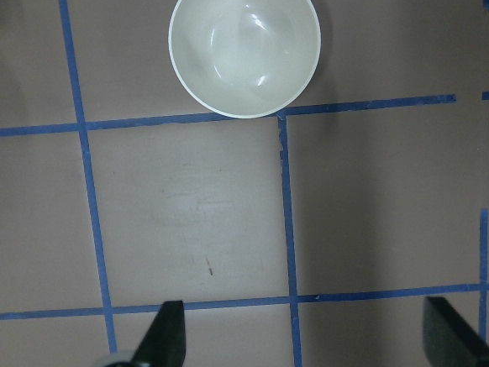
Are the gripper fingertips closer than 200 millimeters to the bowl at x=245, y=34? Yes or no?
no
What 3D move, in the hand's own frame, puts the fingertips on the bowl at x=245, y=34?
44 millimeters to the left, then 176 millimeters up, then 309 millimeters forward
